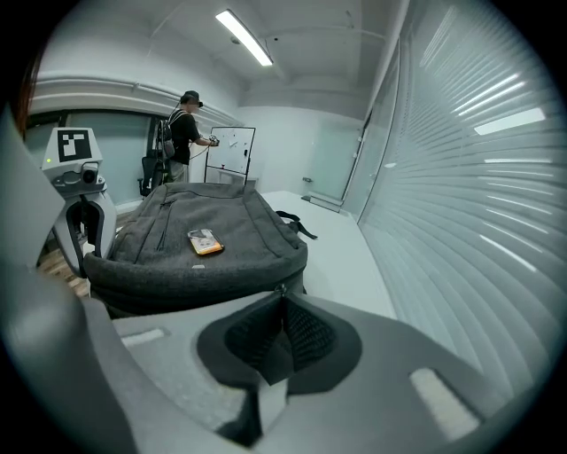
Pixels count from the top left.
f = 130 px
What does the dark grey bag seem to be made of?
Woven fabric.
How far do you reckon the point at (268, 297) is from the whiteboard at (232, 150)?
3.13 m
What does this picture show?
A fisheye view from a gripper shows a dark grey bag with a small orange and white packet on it, lying on a white table in a room with blinds, where a person stands in the background.
How far from the camera would you say the point at (303, 130) is?
2.58 m
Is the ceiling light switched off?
No, it's on.
Does the gap between the lens and the whiteboard at (232, 150) exceed 1.4 m?
yes
